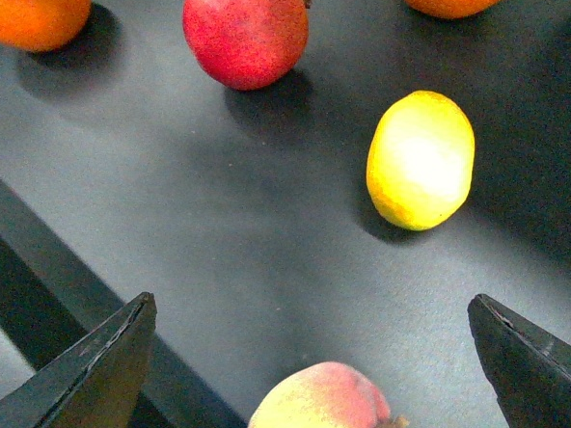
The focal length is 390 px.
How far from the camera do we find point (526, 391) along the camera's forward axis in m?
0.080

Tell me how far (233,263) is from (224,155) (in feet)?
0.257

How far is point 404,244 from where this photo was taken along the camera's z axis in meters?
0.229

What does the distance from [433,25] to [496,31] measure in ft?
0.145

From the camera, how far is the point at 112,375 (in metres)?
0.077

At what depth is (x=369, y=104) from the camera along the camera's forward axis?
0.270 metres

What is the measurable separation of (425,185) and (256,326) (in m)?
0.120

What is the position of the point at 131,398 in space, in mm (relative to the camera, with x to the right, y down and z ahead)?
(-35, 42, 86)

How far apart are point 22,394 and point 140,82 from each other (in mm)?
281

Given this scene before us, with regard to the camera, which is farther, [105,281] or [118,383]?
[105,281]

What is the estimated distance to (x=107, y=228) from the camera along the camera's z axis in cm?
25.5

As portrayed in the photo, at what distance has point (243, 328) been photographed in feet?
0.720

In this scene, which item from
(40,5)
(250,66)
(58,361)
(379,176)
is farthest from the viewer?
(40,5)

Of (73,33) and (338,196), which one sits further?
(73,33)

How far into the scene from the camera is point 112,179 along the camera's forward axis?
270mm

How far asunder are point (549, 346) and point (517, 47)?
27.1 cm

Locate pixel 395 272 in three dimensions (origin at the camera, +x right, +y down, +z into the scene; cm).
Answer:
(6.4, 3.4, 22.3)

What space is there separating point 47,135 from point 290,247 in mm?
210

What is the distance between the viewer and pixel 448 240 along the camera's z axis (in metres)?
0.227

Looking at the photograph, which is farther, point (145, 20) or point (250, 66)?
point (145, 20)

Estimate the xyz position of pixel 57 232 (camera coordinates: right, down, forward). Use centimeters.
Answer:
(-15.6, 1.3, 25.7)

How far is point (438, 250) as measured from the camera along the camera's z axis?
225 millimetres

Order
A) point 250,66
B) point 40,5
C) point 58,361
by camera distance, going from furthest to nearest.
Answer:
1. point 40,5
2. point 250,66
3. point 58,361
